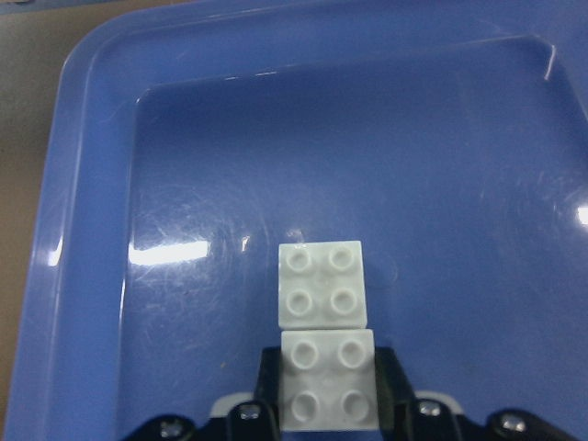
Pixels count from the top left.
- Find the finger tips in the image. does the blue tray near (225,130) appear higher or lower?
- higher
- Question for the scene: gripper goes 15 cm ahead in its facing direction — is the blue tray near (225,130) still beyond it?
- no
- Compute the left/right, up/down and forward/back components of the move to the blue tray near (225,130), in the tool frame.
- left: 4.8 cm, then up: 9.9 cm, then forward: 6.4 cm
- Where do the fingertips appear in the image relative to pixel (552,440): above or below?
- above
